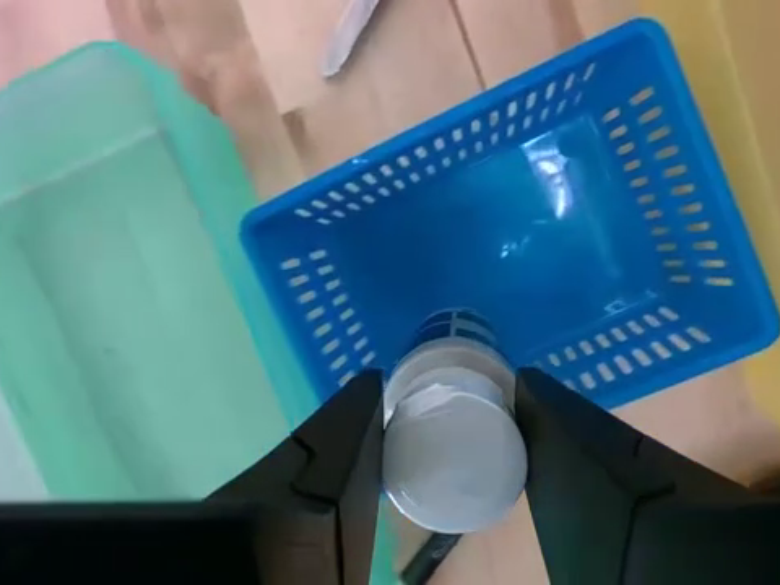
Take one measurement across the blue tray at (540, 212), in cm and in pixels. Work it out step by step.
Actual span ≈ 15.1 cm
Edges: (302, 362), (722, 173)
Span in pixels = √((722 - 302)² + (362 - 173)²) = 461 px
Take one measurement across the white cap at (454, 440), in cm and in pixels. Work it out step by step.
Actual span ≈ 2.8 cm
Edges: (454, 372), (454, 532)
Span in pixels = 532 - 372 = 160 px
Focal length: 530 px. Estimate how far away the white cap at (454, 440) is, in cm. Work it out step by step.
Depth = focal length · actual span / span in pixels = 530 · 2.8 / 160 = 9.3 cm
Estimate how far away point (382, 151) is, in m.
0.174
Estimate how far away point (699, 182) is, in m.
0.170
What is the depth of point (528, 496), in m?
0.094
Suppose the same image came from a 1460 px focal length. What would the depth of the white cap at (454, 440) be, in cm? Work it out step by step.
Depth = focal length · actual span / span in pixels = 1460 · 2.8 / 160 = 25.5 cm
